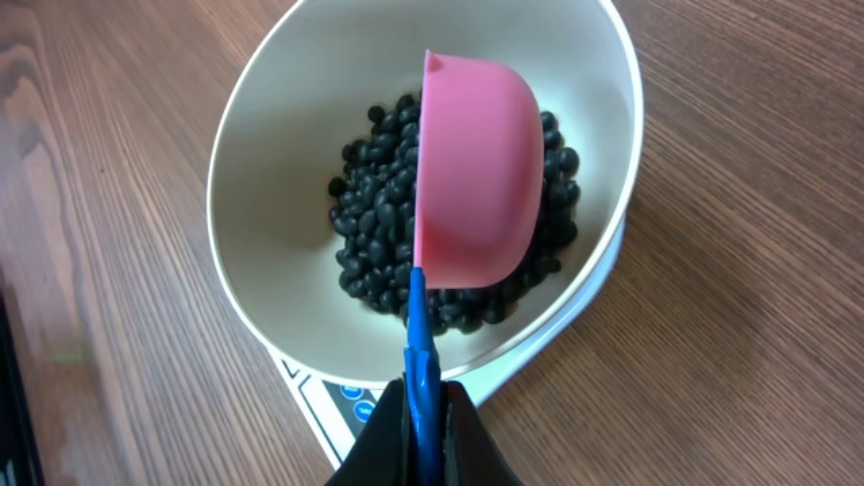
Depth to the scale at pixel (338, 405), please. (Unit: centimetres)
23.5 cm
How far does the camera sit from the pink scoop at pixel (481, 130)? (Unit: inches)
4.8 in
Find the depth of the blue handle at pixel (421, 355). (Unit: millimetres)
86 mm
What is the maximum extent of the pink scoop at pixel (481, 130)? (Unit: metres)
0.069 m
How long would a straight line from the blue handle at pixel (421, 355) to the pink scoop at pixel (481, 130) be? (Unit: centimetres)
6.7 cm
